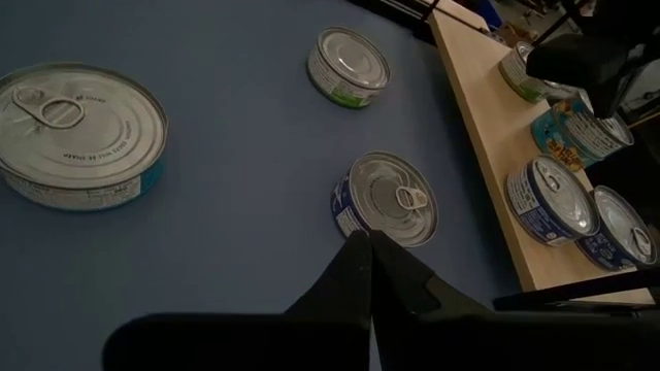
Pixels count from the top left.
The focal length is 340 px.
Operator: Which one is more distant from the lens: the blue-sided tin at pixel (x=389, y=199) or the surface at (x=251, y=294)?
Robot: blue-sided tin at pixel (x=389, y=199)
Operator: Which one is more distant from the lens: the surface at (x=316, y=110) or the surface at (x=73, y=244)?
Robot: surface at (x=316, y=110)
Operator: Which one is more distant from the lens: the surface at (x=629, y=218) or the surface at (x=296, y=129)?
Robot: surface at (x=629, y=218)
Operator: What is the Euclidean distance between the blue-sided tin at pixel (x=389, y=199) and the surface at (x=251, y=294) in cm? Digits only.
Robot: 12.5
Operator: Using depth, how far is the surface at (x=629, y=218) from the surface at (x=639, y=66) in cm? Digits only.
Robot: 16.0
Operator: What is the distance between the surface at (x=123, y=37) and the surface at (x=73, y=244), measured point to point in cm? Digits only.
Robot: 17.1
